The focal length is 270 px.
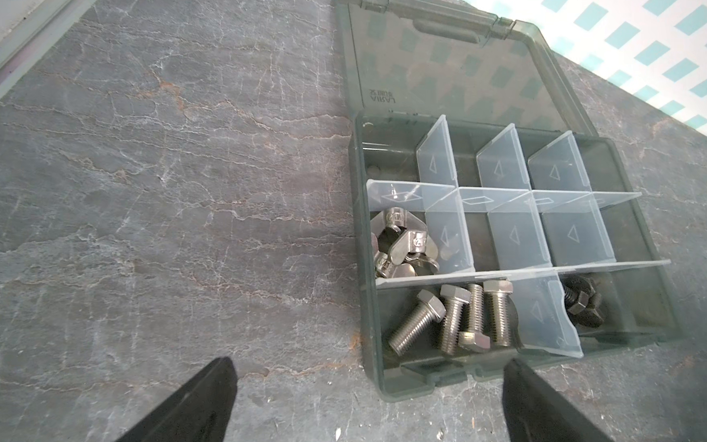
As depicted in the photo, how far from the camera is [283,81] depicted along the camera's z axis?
271 millimetres

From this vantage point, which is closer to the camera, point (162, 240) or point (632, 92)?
point (162, 240)

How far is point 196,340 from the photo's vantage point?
191 mm

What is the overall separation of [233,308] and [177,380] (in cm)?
5.0

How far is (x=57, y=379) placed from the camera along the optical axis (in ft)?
0.556

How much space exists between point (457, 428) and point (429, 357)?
54 millimetres

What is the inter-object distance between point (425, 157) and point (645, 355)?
308 millimetres

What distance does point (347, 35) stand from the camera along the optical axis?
11.32 inches

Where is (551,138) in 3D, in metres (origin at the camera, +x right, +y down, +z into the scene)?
(0.207, -0.081, 0.273)

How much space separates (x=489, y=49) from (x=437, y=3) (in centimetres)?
8.9

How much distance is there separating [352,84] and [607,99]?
1.375 ft

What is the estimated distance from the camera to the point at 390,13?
33.3cm

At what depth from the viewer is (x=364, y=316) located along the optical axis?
0.645 ft

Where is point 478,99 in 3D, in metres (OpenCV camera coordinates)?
(0.154, -0.139, 0.325)

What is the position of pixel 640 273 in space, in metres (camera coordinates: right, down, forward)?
(0.293, 0.050, 0.261)

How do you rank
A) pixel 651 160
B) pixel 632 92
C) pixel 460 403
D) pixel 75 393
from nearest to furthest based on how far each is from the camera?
1. pixel 75 393
2. pixel 460 403
3. pixel 651 160
4. pixel 632 92

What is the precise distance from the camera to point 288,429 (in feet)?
0.611

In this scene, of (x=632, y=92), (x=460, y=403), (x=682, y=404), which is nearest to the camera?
(x=460, y=403)

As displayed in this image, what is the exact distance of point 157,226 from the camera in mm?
207

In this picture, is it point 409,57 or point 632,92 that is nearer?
point 409,57

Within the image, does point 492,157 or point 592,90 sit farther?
point 592,90

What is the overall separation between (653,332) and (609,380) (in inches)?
2.36

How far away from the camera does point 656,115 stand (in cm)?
41.8
